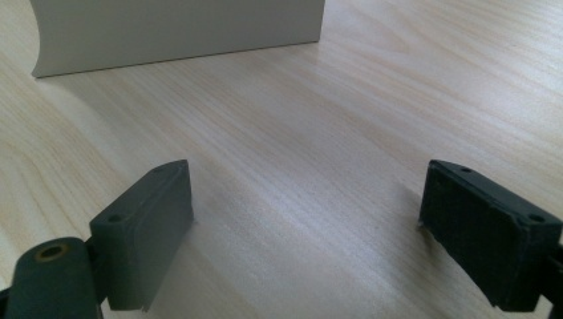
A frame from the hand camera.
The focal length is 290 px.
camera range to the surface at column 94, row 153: 12cm
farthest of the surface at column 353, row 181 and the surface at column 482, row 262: The surface at column 353, row 181
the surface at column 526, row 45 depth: 16cm
